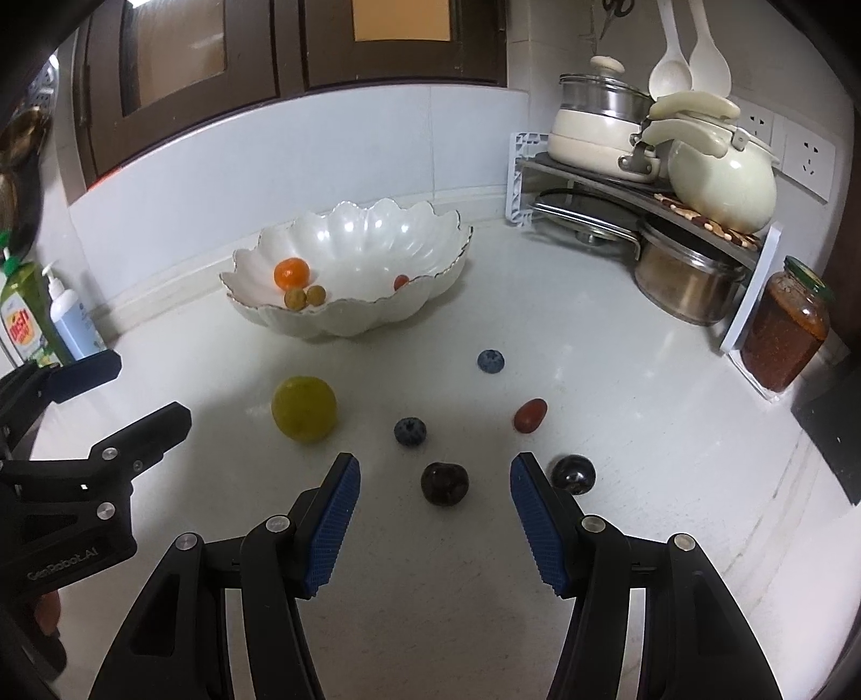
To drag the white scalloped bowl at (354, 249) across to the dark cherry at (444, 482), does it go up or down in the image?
Down.
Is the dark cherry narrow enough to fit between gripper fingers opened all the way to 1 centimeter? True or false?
False.
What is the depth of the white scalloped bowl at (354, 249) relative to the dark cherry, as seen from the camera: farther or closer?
Farther.
